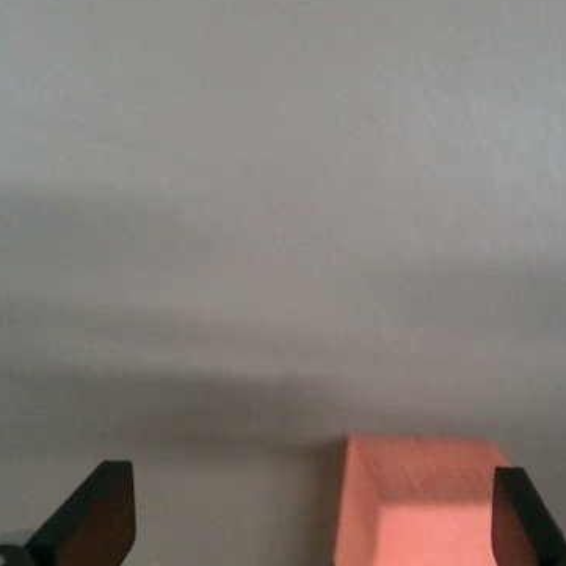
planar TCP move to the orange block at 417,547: Right: 1.2 inches, down: 1.3 inches.
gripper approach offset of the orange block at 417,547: 1.3 inches.
